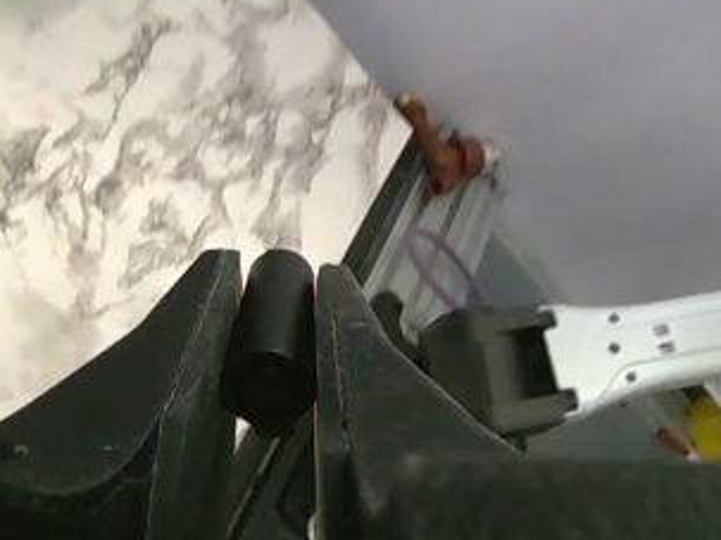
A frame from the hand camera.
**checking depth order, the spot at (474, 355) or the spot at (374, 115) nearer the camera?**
spot at (474, 355)

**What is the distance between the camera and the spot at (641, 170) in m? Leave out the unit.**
0.788

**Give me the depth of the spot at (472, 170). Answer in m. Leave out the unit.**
0.798

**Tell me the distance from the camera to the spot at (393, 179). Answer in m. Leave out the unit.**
0.756

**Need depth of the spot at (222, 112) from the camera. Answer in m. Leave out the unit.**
0.631

